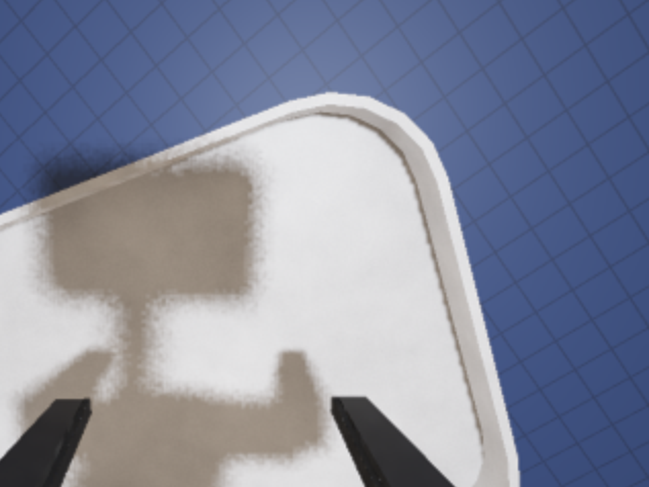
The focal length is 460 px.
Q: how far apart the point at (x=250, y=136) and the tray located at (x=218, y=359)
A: 8.8 cm
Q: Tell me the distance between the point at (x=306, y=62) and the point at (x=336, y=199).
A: 5.0 cm
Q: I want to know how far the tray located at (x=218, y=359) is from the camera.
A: 18.0 cm
